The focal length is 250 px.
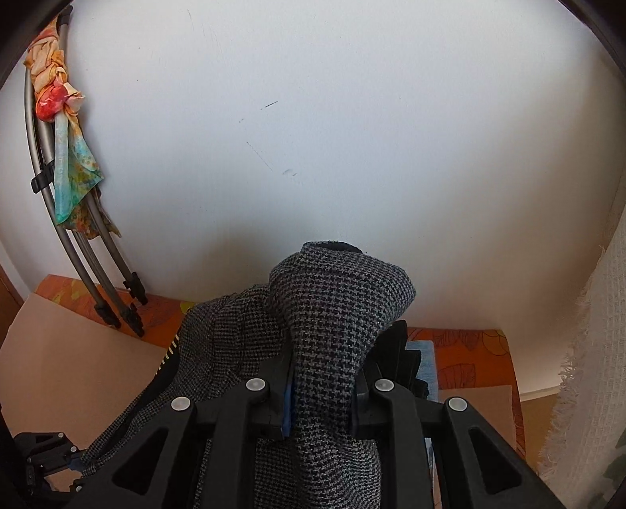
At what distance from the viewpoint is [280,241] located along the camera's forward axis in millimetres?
220

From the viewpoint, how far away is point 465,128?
0.420 feet

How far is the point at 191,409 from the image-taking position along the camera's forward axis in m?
0.06

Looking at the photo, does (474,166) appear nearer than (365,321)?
No

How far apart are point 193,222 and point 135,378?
0.730ft

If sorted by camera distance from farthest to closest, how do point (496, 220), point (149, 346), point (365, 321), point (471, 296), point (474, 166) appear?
1. point (149, 346)
2. point (471, 296)
3. point (496, 220)
4. point (474, 166)
5. point (365, 321)

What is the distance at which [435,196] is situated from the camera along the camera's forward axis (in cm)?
16.6

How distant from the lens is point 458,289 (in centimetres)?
22.5

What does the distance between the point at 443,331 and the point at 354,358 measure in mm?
250

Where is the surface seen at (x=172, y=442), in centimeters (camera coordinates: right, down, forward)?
(-4.1, 5.2, 4.6)

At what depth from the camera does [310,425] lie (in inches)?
3.00

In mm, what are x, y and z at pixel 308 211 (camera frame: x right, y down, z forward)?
(-4, -35, 195)

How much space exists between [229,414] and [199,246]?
211mm

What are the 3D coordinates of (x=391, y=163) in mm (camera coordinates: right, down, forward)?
(55, -65, 158)

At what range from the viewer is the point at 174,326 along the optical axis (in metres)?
0.30

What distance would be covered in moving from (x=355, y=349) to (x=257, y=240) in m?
0.16

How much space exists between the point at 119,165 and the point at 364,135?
23.0cm

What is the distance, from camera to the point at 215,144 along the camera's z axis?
0.17 metres

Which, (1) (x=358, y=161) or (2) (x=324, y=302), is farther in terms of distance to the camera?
(1) (x=358, y=161)

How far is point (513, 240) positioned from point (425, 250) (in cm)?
9.3

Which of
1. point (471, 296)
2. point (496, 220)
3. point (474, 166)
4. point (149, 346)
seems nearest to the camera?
point (474, 166)

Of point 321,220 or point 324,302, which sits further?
point 321,220

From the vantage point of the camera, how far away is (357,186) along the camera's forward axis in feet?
0.57
